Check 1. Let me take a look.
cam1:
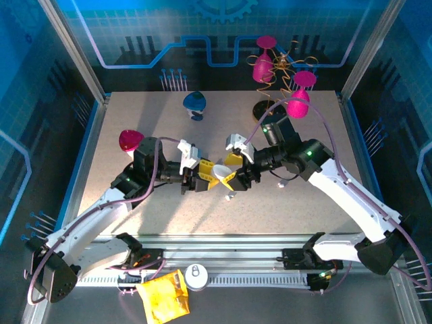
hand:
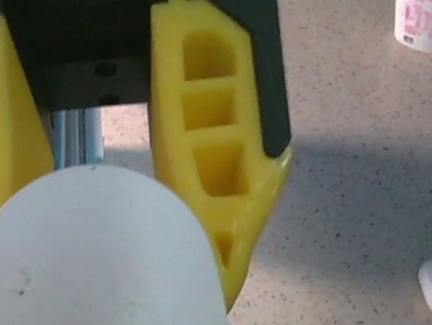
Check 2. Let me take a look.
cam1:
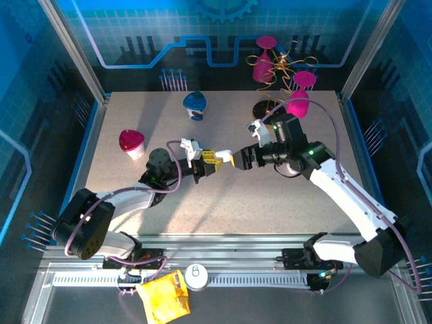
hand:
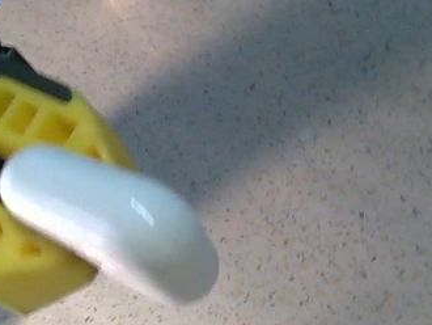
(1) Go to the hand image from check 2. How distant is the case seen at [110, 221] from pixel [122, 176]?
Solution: Around 1.3 centimeters.
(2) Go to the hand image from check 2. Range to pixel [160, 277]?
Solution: Maybe 11.4 centimeters.
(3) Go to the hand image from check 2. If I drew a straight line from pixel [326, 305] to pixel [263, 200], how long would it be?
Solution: Close to 8.6 centimeters.
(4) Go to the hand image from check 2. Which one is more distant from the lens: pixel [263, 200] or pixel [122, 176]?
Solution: Pixel [263, 200], I'd say.
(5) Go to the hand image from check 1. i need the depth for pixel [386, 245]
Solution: Looks like 41.9 centimeters.
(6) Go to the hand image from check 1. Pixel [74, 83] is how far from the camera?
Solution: Its depth is about 14.9 centimeters.
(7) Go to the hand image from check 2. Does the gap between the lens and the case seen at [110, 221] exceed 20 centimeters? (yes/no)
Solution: no
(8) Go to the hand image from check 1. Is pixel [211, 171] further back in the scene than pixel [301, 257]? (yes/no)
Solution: no
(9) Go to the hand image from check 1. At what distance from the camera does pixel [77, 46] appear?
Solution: Pixel [77, 46] sits about 13.9 centimeters away.
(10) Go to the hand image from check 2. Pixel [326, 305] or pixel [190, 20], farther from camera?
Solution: Pixel [190, 20].
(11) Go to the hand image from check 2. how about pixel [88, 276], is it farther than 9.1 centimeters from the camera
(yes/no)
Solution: yes
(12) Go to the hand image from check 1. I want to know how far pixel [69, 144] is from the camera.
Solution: I'd estimate 51.3 centimeters.
